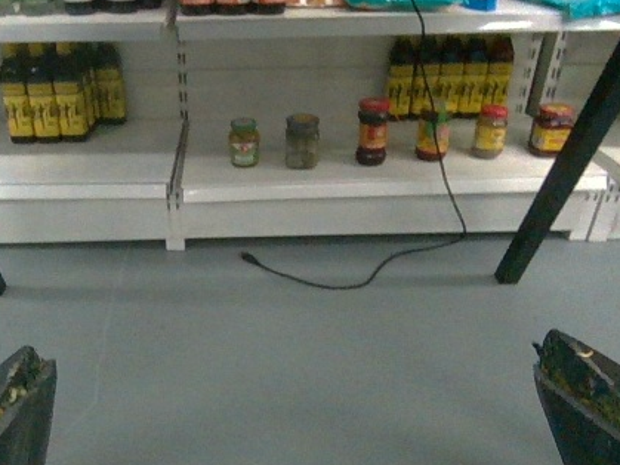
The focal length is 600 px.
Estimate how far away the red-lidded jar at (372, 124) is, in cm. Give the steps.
Physical span ~ 14.5 cm
Edges: (370, 165), (374, 99)
Apparent span = sqrt((374 - 370)**2 + (165 - 99)**2) = 66 px
Distance from the camera = focal length * physical span / apparent span = 600 * 14.5 / 66 = 131.8 cm
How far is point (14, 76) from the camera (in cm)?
135.3
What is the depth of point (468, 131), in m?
1.478
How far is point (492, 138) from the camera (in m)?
1.304
